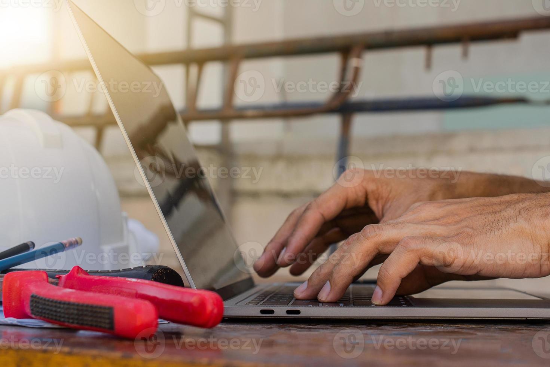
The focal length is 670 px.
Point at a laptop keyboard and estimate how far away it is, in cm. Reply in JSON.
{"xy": [346, 300], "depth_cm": 42.5}
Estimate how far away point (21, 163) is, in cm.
45.1
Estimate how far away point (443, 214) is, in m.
0.448
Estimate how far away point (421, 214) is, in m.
0.450
